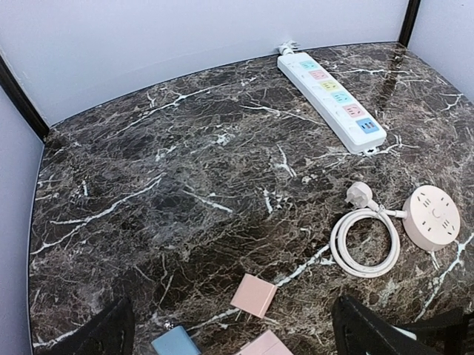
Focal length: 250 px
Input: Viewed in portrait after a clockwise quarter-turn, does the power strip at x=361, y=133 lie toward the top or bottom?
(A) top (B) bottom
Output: B
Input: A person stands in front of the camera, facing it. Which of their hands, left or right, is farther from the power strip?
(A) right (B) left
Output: A
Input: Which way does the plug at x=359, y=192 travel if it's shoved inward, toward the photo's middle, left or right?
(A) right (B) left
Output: B
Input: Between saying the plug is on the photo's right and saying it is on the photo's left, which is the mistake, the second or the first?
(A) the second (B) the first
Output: A
